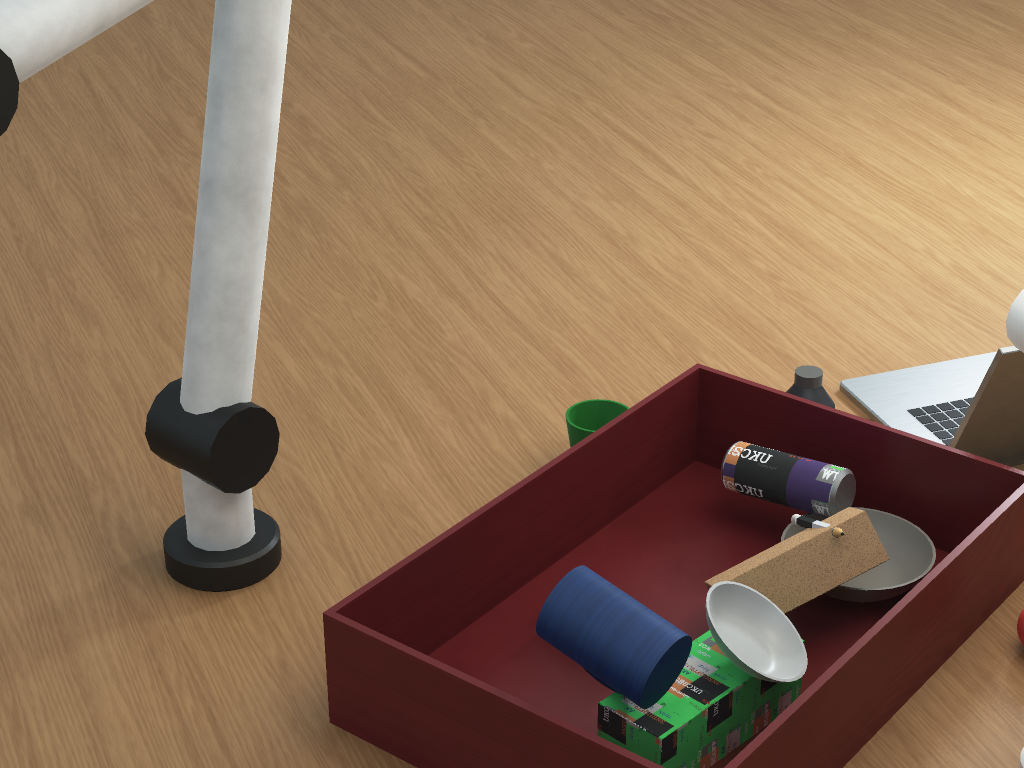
Roughly how far is the box at (x=811, y=561) from the can at (x=787, y=479) in the actual scene?
0.17 m

Is the separation between the box at (x=811, y=561) and the camera under 0.8 m? (yes/no)
No.

Camera distance of the bowl at (x=754, y=633)?
Somewhere near 1.72 m.

Pick the farther one: the spot at pixel (x=445, y=410) or the pencil at (x=814, y=524).
That's the spot at pixel (x=445, y=410).

depth from camera for the can at (x=787, y=479)
Roughly 1.96 m.

How far back from the lens is the spot at pixel (x=540, y=335)?
The camera is 2.44 m from the spot at pixel (x=540, y=335).

